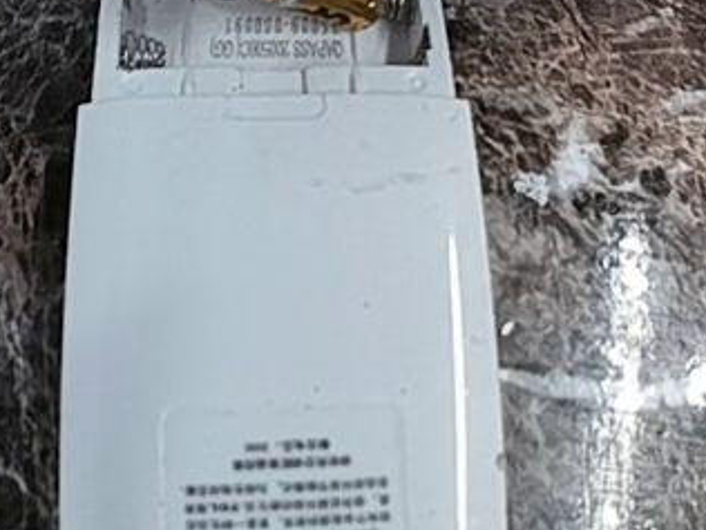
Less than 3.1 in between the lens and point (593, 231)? no
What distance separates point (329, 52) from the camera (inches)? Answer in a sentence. Point (329, 52) has a depth from the camera of 4.5 in.
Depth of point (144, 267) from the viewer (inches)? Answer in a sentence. From the viewpoint of this photo, point (144, 267) is 3.6 in away.
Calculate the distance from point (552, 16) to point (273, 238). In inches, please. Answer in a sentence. Measured point to point, point (552, 16) and point (273, 238) are 2.9 in apart.
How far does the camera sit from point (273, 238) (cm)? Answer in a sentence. From the viewpoint of this photo, point (273, 238) is 9.5 cm away.
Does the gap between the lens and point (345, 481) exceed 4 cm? yes
